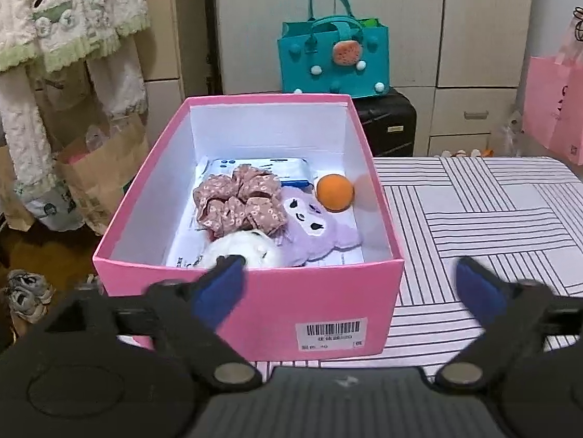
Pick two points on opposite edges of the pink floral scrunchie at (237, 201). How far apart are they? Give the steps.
True size ≈ 7.9 cm
Edges: (194, 204), (282, 200)
Apparent size = sqrt((282 - 194)^2 + (204 - 200)^2) = 88 px
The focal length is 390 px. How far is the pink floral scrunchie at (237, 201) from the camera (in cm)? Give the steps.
Distance from the camera = focal length * true size / apparent size = 390 * 7.9 / 88 = 35.0 cm
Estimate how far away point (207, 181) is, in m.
0.343
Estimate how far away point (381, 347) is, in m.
0.283
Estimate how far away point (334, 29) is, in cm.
99.2
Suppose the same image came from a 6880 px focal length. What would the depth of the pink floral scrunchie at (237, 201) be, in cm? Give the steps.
Distance from the camera = focal length * true size / apparent size = 6880 * 7.9 / 88 = 617.6 cm
